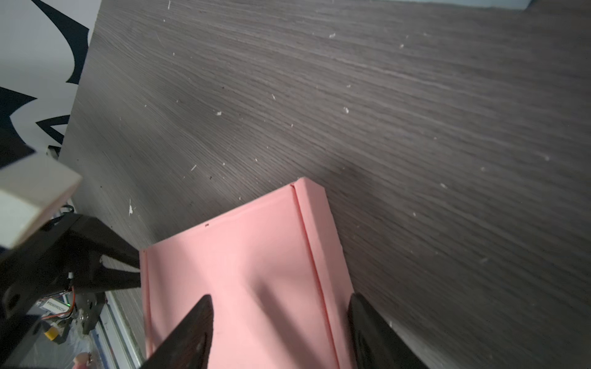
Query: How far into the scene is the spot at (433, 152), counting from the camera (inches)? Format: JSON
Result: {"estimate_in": 4.4}
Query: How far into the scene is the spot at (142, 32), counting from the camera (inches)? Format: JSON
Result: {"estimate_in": 11.3}
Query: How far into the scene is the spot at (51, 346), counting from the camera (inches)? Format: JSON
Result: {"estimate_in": 14.0}
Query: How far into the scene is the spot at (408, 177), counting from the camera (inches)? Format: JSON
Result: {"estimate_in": 4.6}
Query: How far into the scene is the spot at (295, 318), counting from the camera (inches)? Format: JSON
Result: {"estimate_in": 3.8}
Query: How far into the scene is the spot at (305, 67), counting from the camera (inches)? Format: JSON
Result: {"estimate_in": 6.1}
